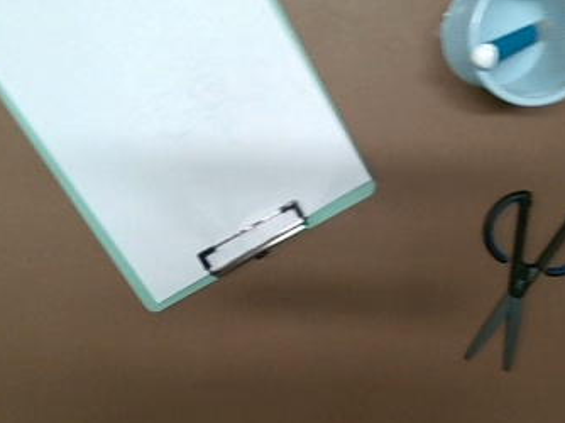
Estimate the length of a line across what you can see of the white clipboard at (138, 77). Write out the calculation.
Physical span ≈ 22.2 cm
Edge pixels: (28, 138), (276, 3)
Apparent span = √((276 − 28)² + (138 − 3)²) = 282 px
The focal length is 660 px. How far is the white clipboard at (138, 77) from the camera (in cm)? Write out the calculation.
Depth = focal length × physical span / apparent span = 660 × 22.2 / 282 = 52.0 cm
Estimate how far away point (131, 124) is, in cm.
51.6
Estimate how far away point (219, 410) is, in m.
0.599
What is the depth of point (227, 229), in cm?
54.6
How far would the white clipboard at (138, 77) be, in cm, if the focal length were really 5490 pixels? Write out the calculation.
Depth = focal length × physical span / apparent span = 5490 × 22.2 / 282 = 432.2 cm
